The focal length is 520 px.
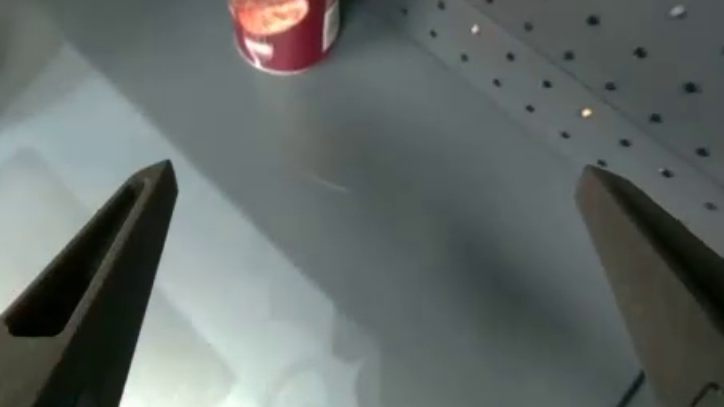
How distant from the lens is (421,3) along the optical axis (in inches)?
12.36

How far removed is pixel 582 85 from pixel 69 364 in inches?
10.39

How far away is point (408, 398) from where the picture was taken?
273 millimetres

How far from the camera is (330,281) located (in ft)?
0.957

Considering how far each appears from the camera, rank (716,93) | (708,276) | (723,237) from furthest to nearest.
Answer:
(723,237), (716,93), (708,276)

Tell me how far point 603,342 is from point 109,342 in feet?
0.898

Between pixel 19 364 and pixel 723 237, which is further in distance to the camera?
pixel 723 237

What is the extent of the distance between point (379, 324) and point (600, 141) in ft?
0.514

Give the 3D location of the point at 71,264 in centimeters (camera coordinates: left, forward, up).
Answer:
(4.9, 8.6, -1.0)

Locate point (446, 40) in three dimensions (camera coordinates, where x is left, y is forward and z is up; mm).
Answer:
(-52, 321, 101)

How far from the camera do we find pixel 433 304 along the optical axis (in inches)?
11.46

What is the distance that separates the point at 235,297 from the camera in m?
0.285

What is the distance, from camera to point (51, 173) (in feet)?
0.975

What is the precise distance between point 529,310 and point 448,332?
48 millimetres

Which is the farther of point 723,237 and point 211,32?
point 211,32

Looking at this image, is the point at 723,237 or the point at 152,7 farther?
the point at 152,7

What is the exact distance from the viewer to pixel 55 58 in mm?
322

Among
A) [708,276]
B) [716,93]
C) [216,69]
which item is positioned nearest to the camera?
[708,276]

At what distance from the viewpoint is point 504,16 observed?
0.276 meters

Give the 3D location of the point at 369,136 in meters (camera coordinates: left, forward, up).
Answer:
(-0.004, 0.320, 0.041)

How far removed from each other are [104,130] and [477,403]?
0.868 ft

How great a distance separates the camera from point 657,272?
93 mm

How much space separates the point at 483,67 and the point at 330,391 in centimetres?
20.6
